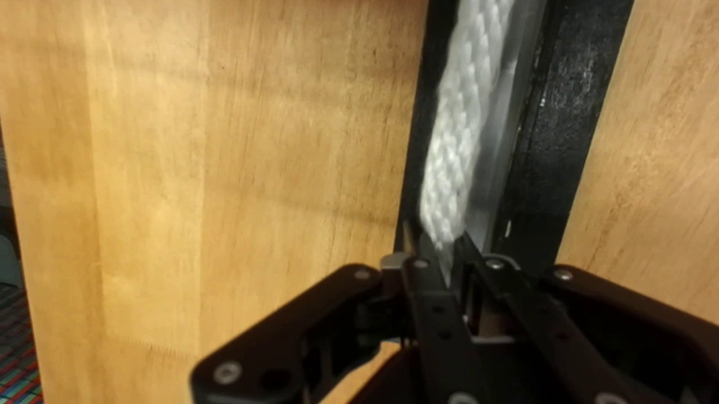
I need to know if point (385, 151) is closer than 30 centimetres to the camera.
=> yep
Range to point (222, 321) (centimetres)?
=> 29.2
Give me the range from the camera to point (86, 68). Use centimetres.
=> 24.5
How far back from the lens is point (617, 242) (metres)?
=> 0.223
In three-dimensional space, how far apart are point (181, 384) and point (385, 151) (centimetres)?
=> 24.7
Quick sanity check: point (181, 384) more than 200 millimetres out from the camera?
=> yep
